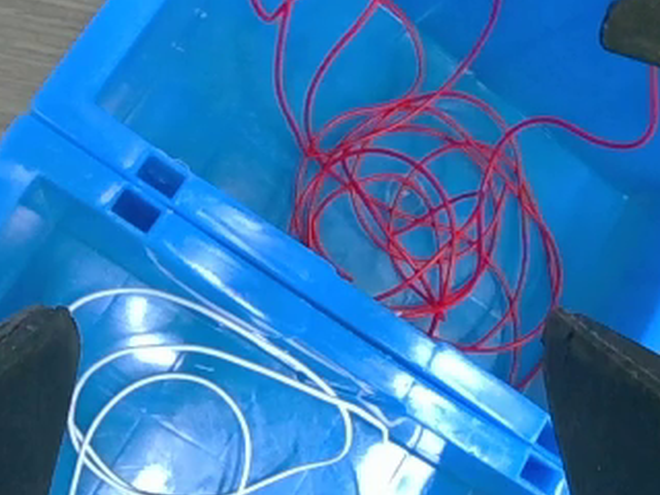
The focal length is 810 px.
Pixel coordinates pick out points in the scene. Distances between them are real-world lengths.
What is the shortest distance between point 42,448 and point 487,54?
0.857 ft

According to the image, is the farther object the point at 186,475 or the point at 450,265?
the point at 450,265

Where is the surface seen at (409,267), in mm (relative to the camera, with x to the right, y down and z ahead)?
(33, 8, 339)

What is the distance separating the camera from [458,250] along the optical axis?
13.61 inches

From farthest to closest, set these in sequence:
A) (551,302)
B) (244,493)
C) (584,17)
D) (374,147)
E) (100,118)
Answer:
(551,302)
(374,147)
(244,493)
(584,17)
(100,118)

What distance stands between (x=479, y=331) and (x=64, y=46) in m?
0.203

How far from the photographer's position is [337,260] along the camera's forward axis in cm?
33.0

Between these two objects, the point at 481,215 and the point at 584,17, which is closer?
the point at 584,17

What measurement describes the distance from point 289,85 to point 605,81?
0.124 metres

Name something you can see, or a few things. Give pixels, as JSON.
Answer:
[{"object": "white cable", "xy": [318, 388]}]

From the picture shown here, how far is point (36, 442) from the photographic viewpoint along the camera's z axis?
0.428 feet

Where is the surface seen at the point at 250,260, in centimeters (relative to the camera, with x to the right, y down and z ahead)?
(-2.1, 0.3, 21.0)

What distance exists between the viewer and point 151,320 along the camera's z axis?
0.305 meters

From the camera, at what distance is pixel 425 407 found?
223mm

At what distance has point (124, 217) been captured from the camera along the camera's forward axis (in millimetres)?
203

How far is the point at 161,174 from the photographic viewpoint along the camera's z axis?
0.670ft

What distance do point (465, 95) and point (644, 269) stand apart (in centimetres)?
10.5

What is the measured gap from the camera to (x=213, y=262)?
20.7 centimetres
